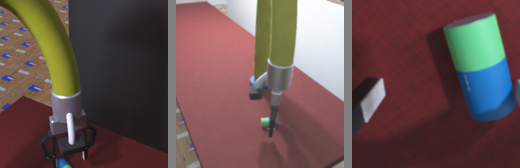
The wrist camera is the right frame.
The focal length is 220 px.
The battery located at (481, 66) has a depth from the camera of 96 millimeters.
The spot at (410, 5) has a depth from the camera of 115 millimeters.
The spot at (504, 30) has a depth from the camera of 113 millimeters.
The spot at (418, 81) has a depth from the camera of 133 millimeters.
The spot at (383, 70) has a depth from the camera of 134 millimeters.
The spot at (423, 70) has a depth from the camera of 129 millimeters.
